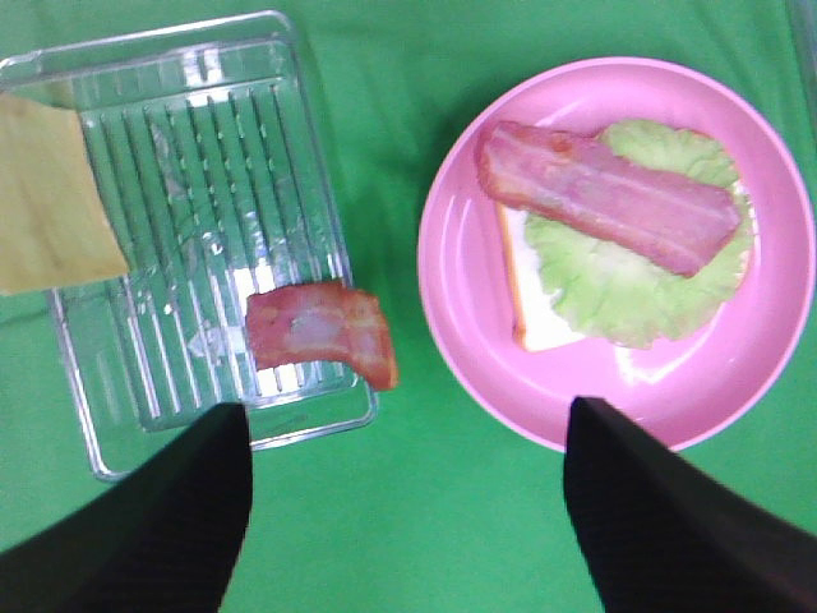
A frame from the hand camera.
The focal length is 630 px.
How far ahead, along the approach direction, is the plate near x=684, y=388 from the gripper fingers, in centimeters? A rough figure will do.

Something like 20 centimeters.

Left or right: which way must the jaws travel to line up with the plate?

I'm going with right.

